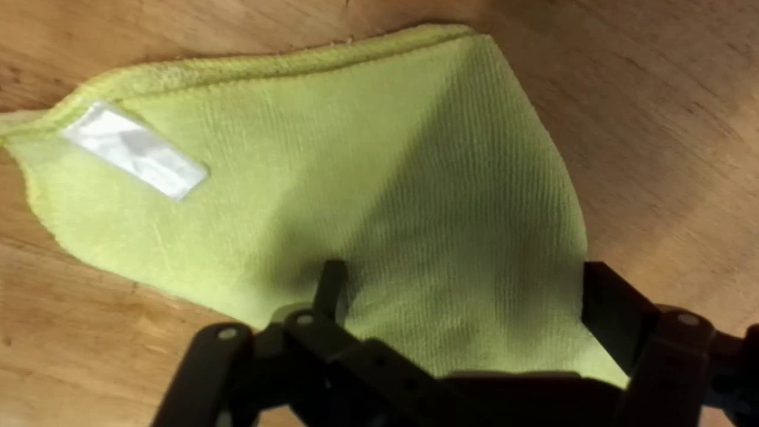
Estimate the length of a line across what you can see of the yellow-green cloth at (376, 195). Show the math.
Real span ≈ 19.0 cm
Endpoints: (25, 178), (578, 206)
Apparent span = √((578 − 25)² + (206 − 178)²) = 554 px
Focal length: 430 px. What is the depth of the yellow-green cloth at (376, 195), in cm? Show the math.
Depth = focal length × real span / apparent span = 430 × 19.0 / 554 = 14.7 cm
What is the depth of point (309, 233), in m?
0.155
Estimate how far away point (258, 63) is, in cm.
13.9
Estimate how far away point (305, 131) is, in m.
0.143
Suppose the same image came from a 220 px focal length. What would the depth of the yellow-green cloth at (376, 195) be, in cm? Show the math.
Depth = focal length × real span / apparent span = 220 × 19.0 / 554 = 7.5 cm
